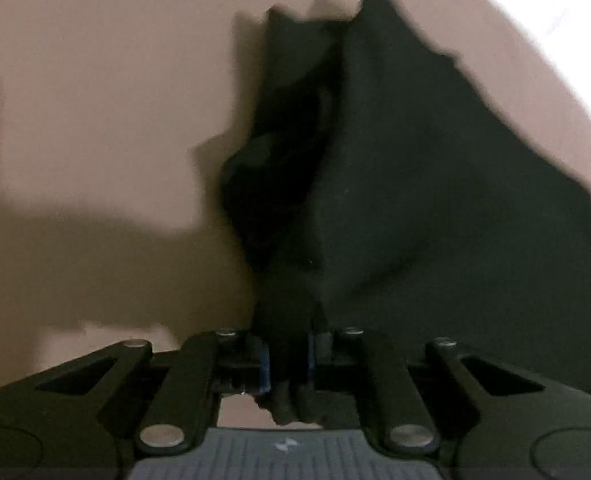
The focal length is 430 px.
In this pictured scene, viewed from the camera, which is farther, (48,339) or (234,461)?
(48,339)

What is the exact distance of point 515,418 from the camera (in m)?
0.065

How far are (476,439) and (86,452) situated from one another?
65 millimetres

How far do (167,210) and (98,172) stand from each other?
3.7 centimetres

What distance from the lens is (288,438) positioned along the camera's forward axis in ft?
0.214

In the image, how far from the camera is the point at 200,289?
18.0 cm

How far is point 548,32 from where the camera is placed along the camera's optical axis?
0.598 m

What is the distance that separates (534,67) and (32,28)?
542 mm

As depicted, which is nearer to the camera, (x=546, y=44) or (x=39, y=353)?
(x=39, y=353)

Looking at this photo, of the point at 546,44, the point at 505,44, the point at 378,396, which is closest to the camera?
the point at 378,396

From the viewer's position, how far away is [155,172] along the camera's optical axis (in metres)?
0.189

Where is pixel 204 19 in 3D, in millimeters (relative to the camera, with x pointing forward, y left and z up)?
(237, 56, 139)

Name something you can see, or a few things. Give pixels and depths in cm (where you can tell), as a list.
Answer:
- brown sheet [50, 61]: 18.2 cm
- black garment [421, 180]

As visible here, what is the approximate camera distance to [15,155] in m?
0.160

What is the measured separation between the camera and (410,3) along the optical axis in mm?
359

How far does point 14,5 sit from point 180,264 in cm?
18.8

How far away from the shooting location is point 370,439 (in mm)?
66

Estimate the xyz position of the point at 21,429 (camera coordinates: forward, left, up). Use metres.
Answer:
(0.059, 0.049, -0.034)
